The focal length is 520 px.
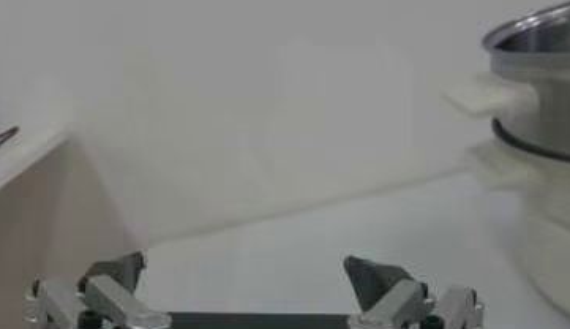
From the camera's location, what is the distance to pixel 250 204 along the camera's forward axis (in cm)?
76.2

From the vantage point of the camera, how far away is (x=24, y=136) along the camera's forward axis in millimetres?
699

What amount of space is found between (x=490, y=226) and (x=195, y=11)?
44.8cm

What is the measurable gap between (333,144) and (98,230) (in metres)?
0.377

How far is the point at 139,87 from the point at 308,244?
0.318 metres

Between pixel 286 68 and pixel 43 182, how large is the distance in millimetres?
403

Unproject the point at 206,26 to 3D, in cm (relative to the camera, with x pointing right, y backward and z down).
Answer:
(-10.8, -69.6, -18.8)

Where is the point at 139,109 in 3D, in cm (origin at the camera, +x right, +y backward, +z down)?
(-20.9, -72.6, -7.8)

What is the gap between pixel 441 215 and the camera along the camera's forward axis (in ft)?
2.106

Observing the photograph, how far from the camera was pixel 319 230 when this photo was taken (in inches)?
27.09

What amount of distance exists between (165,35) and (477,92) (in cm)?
44.4

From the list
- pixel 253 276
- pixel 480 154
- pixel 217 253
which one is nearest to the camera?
pixel 480 154

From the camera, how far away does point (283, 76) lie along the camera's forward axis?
2.346ft

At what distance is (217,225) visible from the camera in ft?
2.519

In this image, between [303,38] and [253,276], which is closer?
[253,276]

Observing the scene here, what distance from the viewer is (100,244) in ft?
2.571

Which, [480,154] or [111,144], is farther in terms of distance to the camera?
[111,144]

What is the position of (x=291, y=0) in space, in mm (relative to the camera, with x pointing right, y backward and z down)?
(7, -689, -217)

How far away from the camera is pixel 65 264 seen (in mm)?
795

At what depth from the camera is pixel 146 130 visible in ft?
2.410

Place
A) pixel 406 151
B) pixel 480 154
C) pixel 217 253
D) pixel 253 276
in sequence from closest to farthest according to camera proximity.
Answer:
pixel 480 154 → pixel 253 276 → pixel 217 253 → pixel 406 151

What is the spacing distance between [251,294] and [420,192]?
0.902ft

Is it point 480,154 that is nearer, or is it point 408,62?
point 480,154
